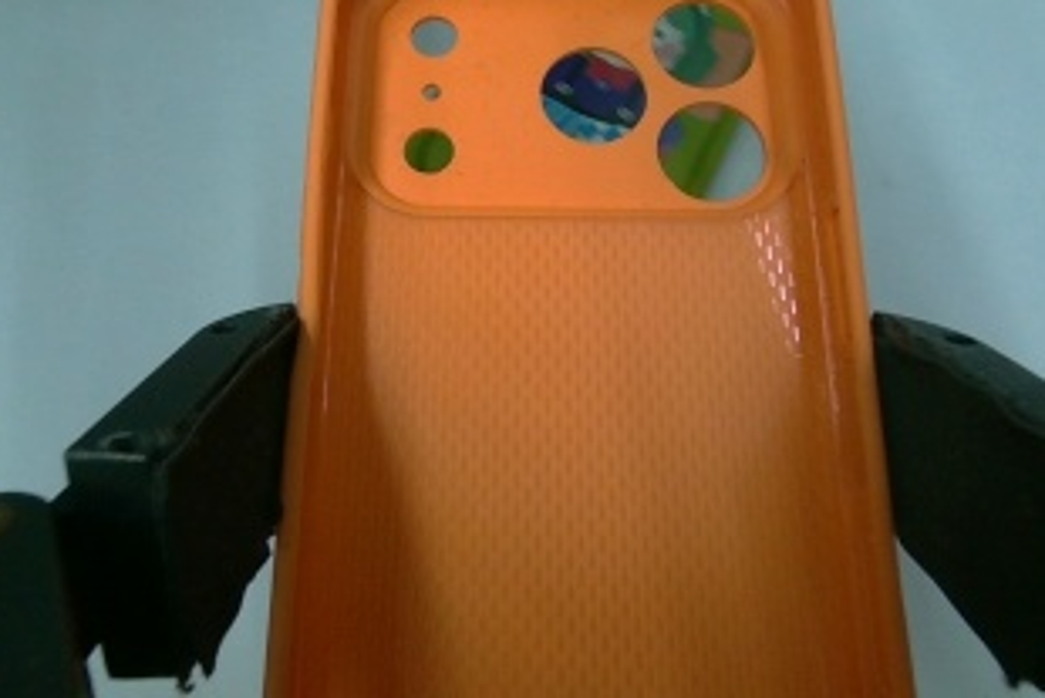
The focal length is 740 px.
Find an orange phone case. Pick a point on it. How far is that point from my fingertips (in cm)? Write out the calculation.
Where the fingertips would meet: at (562, 336), depth ≈ 11.2 cm
Orange phone case: at (588, 487), depth ≈ 8.7 cm
Forward = object depth - fingertip depth = 8.7 - 11.2 = -2.5 cm
Right of the fingertips ≈ 0.1 cm
Down from the fingertips ≈ 1.6 cm
Straight-line distance = √(forward² + right² + down²) = √((-2.5)² + 0.1² + 1.6²) = 3.0 cm
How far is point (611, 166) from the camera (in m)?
0.098
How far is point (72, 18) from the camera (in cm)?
21.8
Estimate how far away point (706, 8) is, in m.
0.102
